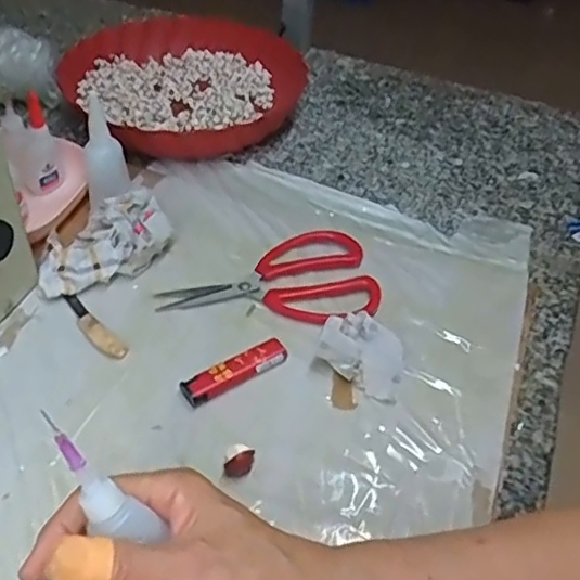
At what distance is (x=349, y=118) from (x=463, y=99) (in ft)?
0.509

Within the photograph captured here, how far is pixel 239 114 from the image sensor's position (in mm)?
708

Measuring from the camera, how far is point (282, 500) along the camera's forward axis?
16.01 inches

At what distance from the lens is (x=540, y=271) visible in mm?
581

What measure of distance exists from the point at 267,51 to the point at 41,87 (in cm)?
25.0

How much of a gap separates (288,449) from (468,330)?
0.175 meters

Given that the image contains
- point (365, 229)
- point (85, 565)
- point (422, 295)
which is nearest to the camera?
point (85, 565)

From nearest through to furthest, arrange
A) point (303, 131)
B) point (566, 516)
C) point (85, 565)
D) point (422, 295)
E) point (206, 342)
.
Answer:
point (85, 565)
point (566, 516)
point (206, 342)
point (422, 295)
point (303, 131)

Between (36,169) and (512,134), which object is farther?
(512,134)

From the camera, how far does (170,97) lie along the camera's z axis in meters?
0.742

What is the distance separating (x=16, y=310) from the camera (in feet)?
1.650

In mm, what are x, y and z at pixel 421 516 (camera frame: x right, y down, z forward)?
(78, 135, 406)

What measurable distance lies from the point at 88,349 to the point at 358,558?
0.254 metres

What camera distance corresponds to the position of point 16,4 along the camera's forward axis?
914 mm

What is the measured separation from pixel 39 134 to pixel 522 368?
1.413 feet

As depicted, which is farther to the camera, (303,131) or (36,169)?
(303,131)

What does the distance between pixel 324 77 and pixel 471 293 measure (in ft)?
1.252

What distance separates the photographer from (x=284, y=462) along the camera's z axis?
1.383 feet

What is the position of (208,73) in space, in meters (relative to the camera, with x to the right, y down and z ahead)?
(-0.094, -0.251, 0.783)

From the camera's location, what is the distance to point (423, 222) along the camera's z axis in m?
0.620

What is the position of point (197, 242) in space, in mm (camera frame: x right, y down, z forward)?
(-77, -40, 569)

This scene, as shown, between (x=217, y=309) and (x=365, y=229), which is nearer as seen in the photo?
(x=217, y=309)

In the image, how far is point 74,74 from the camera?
2.353 feet
